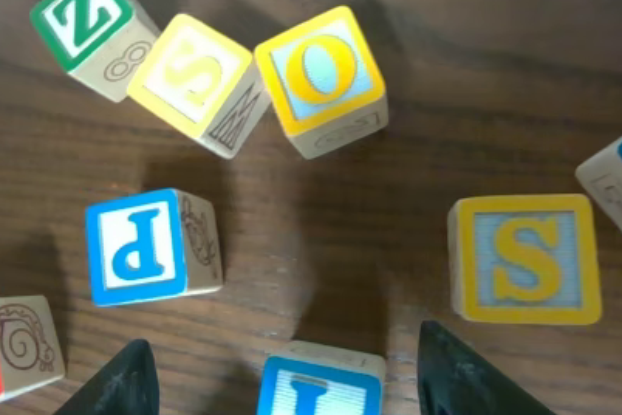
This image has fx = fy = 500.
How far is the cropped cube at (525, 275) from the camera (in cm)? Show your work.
Physical size ≈ 3.0 cm
Opposite edges: (525, 195), (525, 322)
Size in pixels = 322 − 195 = 127 px
Depth = focal length × physical size / size in pixels = 500 × 3.0 / 127 = 11.8 cm
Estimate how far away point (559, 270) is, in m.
0.12
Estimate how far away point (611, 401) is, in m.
0.13
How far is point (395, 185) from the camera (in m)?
0.16
